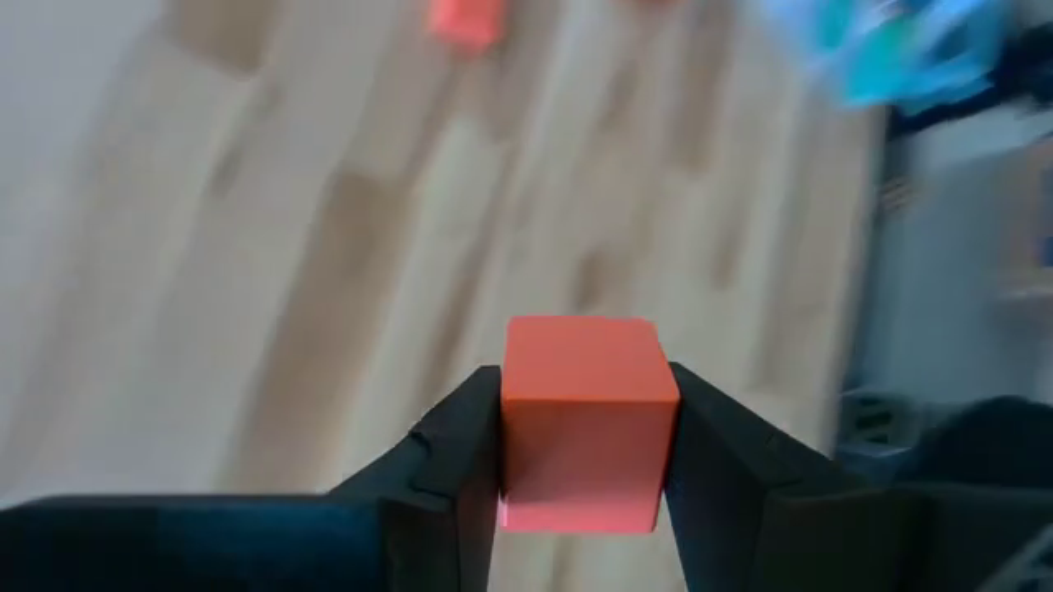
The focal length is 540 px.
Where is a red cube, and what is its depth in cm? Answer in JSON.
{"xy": [588, 421], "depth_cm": 8.7}
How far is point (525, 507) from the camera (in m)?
0.095
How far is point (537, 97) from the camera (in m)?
0.302
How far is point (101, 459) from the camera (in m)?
0.205
